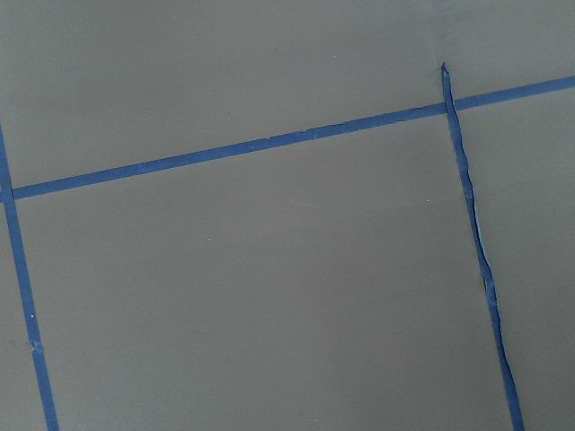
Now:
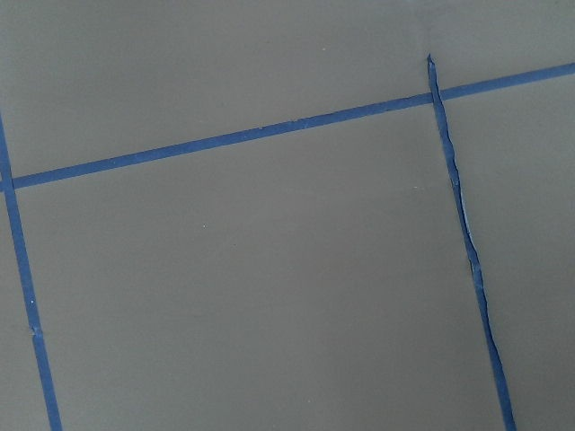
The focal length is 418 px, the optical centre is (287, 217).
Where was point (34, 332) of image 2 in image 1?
[34, 348]
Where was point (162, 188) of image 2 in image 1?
[166, 199]
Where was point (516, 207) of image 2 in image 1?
[531, 222]
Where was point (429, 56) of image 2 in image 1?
[444, 64]
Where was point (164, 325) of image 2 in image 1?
[168, 341]
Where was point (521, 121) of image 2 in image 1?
[538, 133]
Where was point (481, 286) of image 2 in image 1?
[494, 303]
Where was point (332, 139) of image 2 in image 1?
[342, 150]
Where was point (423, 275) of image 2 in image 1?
[435, 291]
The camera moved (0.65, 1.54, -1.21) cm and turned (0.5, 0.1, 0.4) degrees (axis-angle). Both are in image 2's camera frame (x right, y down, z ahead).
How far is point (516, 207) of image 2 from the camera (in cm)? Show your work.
Same point in image 1: (531, 222)
Lens distortion: small
With the camera's turn undone = (531, 222) rotated by (-0.5, -0.1, -0.4) degrees = (530, 224)
Parallax in y = 224 - 207 = 17 px
Pixels from centre = 224 - 217 = 7 px
Depth = (focal length · move down - pixels from centre · move ahead) / parallax = (418 · 1.54 - 7 · (-1.21)) / 17 = (643.72 - (-8.47)) / 17 = 652.19 / 17 = 38.4 cm
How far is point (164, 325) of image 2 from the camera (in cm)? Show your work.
Same point in image 1: (168, 341)
Lens distortion: small
With the camera's turn undone = (168, 341) rotated by (-0.5, -0.1, -0.4) degrees = (168, 346)
Parallax in y = 346 - 325 = 21 px
Pixels from centre = 346 - 217 = 129 px
Depth = (focal length · move down - pixels from centre · move ahead) / parallax = (418 · 1.54 - 129 · (-1.21)) / 21 = (643.72 - (-156.09)) / 21 = 799.81 / 21 = 38.1 cm
